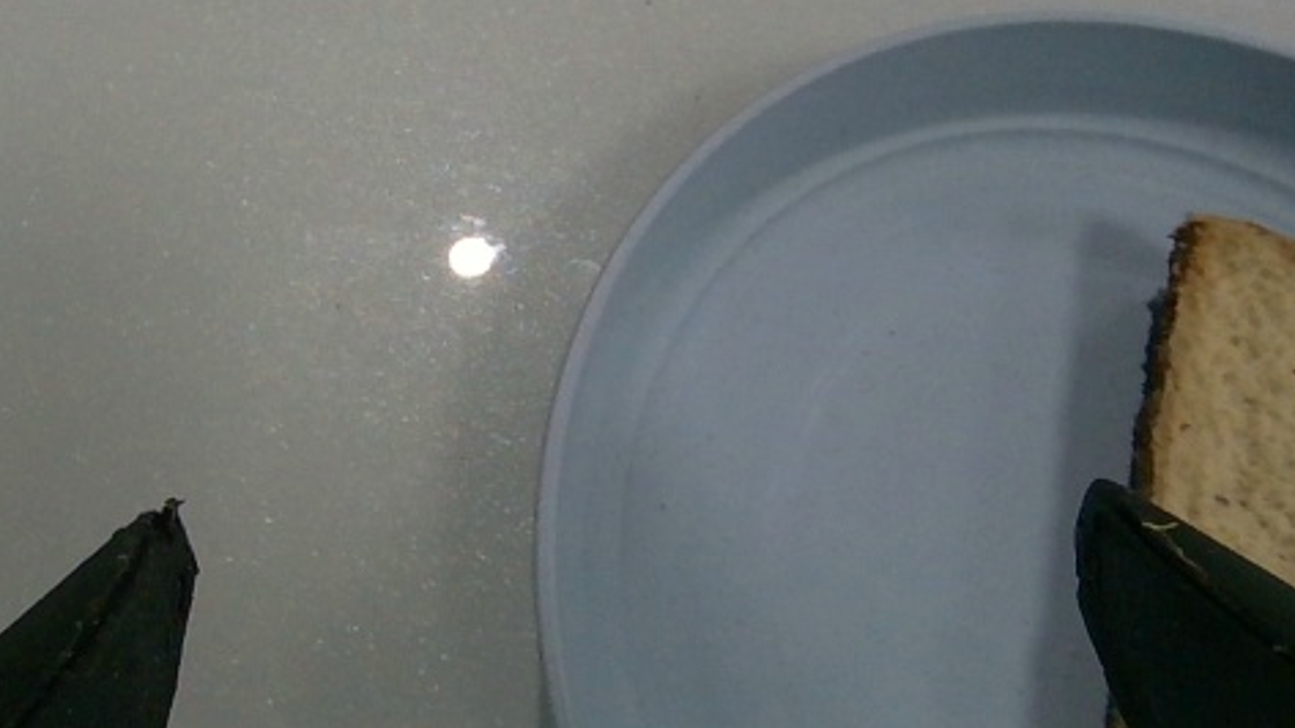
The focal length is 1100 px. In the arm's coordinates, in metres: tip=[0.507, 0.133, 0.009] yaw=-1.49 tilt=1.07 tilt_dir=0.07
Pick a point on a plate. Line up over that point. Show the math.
Plate: at (852, 379)
Where the gripper would land: (550, 637)
Offset right in the image ~ 0.055 m
Offset up in the image ~ 0.049 m
Image right, in the arm's axes = (cos(yaw), sin(yaw)) = (cos(-1.49), sin(-1.49)) = (0.081, -0.997)
Image up, in the arm's axes = (-sin(yaw), cos(yaw)) = (0.997, 0.081)
Move = offset right * image right + offset up * image up = 0.055 * (0.081, -0.997) + 0.049 * (0.997, 0.081) = (0.053, -0.051) m
Goal = tip + move = (0.507, 0.133) + (0.053, -0.051) = (0.560, 0.082) m
Distance to move = sqrt(0.053**2 + (-0.051)**2) = 0.074 m
Lined up already (within 0.02 m)? 0.074 >= 0.02, so no
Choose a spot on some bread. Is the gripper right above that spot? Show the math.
Bread: at (1260, 406)
Where the gripper would land: (550, 637)
Offset right in the image ~ 0.110 m
Offset up in the image ~ 0.035 m
Image right, in the arm's axes = (cos(yaw), sin(yaw)) = (cos(-1.49), sin(-1.49)) = (0.081, -0.997)
Image up, in the arm's axes = (-sin(yaw), cos(yaw)) = (0.997, 0.081)
Move = offset right * image right + offset up * image up = 0.110 * (0.081, -0.997) + 0.035 * (0.997, 0.081) = (0.044, -0.107) m
Goal = tip + move = (0.507, 0.133) + (0.044, -0.107) = (0.551, 0.026) m
Distance to move = sqrt(0.044**2 + (-0.107)**2) = 0.116 m
Lined up (within 0.02 m)? 0.116 >= 0.02, so no
